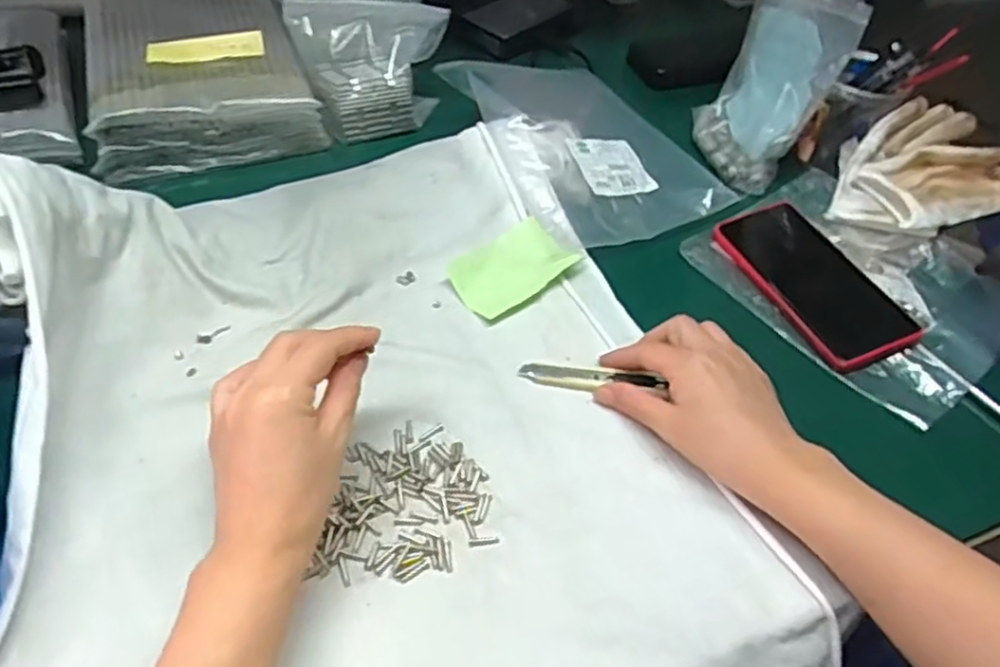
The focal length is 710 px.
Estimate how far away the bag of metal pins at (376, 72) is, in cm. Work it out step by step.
Opposite edges: (282, 14), (449, 14)
Actual size ≈ 15.5 cm
Size in pixels = 449 - 282 = 167 px
Depth = focal length * actual size / size in pixels = 710 * 15.5 / 167 = 65.9 cm
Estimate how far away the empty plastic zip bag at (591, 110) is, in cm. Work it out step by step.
Opposite edges: (434, 67), (739, 198)
Actual size ≈ 29.6 cm
Size in pixels = sqrt((739 - 434)^2 + (198 - 67)^2) = 332 px
Depth = focal length * actual size / size in pixels = 710 * 29.6 / 332 = 63.3 cm
